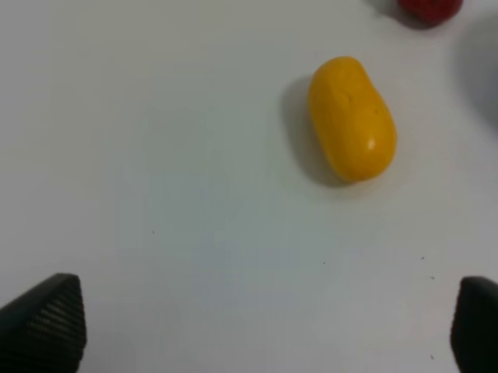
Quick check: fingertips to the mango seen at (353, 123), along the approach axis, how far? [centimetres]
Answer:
24.6 centimetres
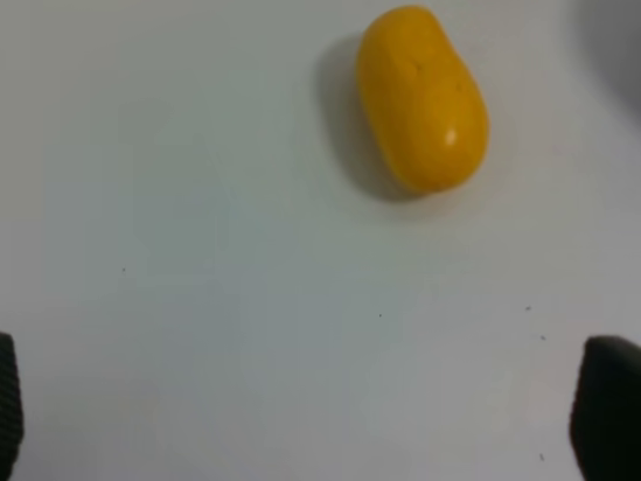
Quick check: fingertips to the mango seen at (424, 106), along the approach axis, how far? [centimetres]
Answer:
24.6 centimetres
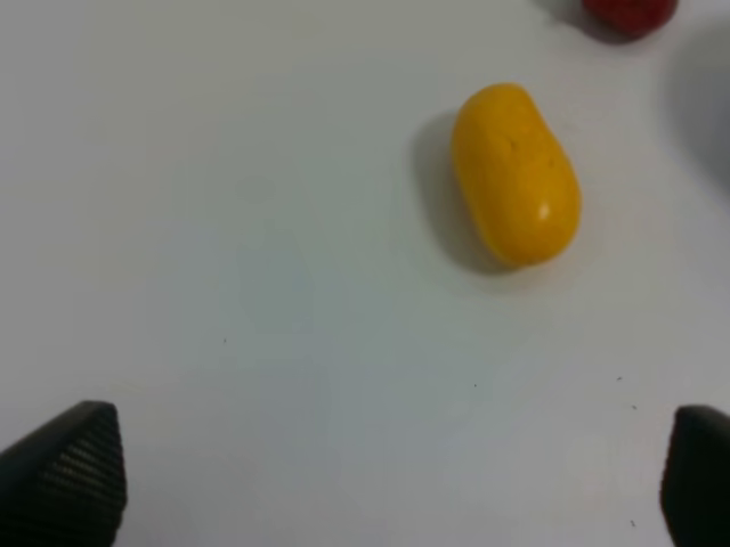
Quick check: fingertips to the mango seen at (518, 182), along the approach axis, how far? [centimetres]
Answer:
24.6 centimetres
